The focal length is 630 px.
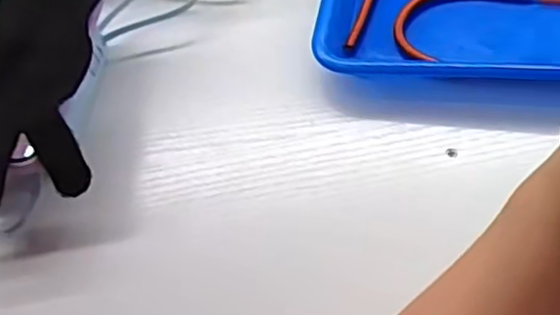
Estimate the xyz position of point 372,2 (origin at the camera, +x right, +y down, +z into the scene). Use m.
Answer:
(0.072, -0.119, 0.484)

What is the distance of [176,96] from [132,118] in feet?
0.14

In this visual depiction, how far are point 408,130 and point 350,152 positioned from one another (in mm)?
43

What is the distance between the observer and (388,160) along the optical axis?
0.41 metres

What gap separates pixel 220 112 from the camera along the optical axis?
51.6 centimetres

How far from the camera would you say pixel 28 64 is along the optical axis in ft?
1.46

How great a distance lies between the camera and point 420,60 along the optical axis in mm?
446

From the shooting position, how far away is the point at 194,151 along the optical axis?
449 mm

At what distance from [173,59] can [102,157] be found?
107mm

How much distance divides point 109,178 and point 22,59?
0.10 m

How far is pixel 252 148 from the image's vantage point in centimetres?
43.7

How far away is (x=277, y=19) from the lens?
550 mm

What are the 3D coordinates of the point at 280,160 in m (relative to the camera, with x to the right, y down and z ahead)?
(0.002, 0.002, 0.429)

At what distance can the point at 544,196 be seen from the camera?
0.26 m

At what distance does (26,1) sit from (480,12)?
0.32 meters

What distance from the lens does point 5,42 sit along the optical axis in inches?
17.71

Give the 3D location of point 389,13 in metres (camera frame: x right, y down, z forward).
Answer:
(0.084, -0.109, 0.475)

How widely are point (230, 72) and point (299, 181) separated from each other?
0.479 feet
